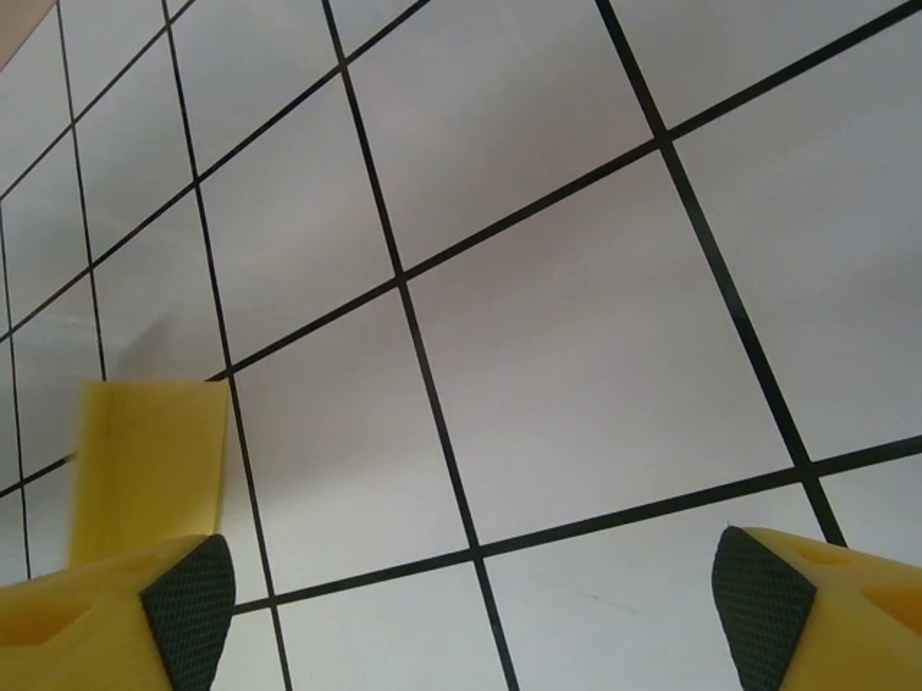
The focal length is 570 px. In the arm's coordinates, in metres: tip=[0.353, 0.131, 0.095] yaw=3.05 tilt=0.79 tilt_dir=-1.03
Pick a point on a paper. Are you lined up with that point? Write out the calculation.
Paper: pixel (149, 461)
Spot straight below the gripper: (621, 505)
Offset right in the image ≈ -0.232 m
Offset up in the image ≈ 0.011 m
Image right, in the arm's axes = (cos(yaw), sin(yaw)) = (cos(3.05), sin(3.05)) = (-0.996, 0.091)
Image up, in the arm's axes = (-sin(yaw), cos(yaw)) = (-0.091, -0.996)
Move = offset right · image right + offset up · image up = -0.232 · (-0.996, 0.091) + 0.011 · (-0.091, -0.996) = (0.230, -0.032) m
New position = tip + move = (0.353, 0.131) + (0.230, -0.032) = (0.583, 0.099) m
Distance to move = √(0.230² + (-0.032)²) = 0.232 m
Lined up (within 0.02 m)? 0.232 ≥ 0.02, so no
